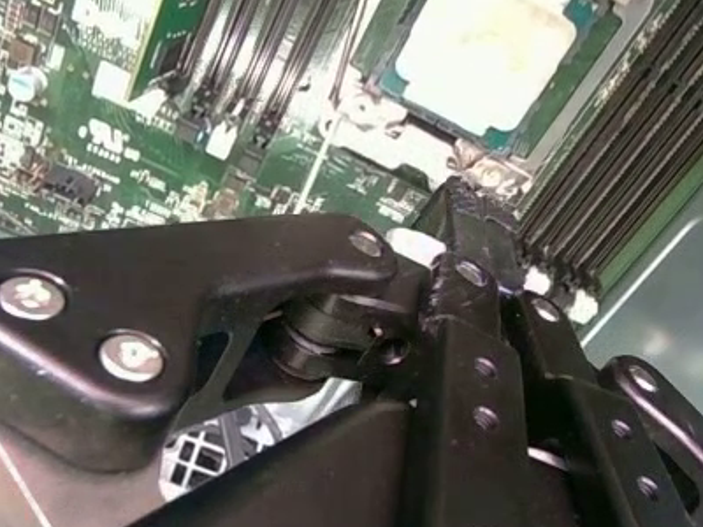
**Question:** The surface at (586, 480) closer than the surface at (684, 13)?
**Answer:** yes

**Question:** the depth at the surface at (197, 88) (inches)? Digits only.
**Answer:** 8.6

**Question:** Can you tell how far the surface at (616, 62) is from the camera (inches)? Digits only.
**Answer:** 8.1

**Question:** Estimate the distance from the camera to the surface at (352, 255). I need it in inches. Digits only.
**Answer:** 4.3

**Question:** From where the camera stands, is the surface at (419, 245) or the surface at (139, 464) closer?
**Answer:** surface at (139, 464)

**Question:** distance from the surface at (586, 480) to the surface at (684, 13) (inches)? Digits only.
**Answer:** 6.5

